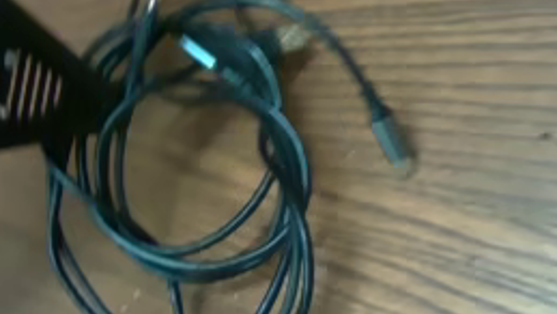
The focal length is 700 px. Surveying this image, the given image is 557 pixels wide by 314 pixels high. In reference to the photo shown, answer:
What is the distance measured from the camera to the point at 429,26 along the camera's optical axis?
0.33m

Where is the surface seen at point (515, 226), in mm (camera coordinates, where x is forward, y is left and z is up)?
(274, -96, -28)

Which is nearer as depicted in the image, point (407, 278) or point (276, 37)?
point (407, 278)

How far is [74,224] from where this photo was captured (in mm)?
415

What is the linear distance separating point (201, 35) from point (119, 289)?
5.60 inches

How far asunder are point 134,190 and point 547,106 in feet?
0.74

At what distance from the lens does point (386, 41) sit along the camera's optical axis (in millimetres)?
339

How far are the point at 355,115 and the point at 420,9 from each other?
0.189 feet

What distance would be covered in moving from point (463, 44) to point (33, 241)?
10.90 inches

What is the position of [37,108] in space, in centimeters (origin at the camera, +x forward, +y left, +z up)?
(29.9, 9.8, 1.9)

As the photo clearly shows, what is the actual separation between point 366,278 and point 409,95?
8.6 cm

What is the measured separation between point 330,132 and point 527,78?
0.310 ft

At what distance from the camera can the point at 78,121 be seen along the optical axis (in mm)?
317

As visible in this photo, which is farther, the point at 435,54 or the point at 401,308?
the point at 435,54

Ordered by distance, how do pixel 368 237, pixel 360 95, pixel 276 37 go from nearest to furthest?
pixel 368 237 → pixel 360 95 → pixel 276 37

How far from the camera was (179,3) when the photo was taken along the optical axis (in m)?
0.43

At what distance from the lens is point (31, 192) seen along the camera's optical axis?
44.5cm

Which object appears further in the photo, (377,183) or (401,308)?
(377,183)

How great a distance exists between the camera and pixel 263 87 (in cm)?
33.7

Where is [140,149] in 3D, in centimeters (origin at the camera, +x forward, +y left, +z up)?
(40.5, 7.7, 0.3)

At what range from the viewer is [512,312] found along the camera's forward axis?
0.26m

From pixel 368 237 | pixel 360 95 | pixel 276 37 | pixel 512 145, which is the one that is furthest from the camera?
pixel 276 37

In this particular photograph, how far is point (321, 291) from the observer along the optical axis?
31.2 cm
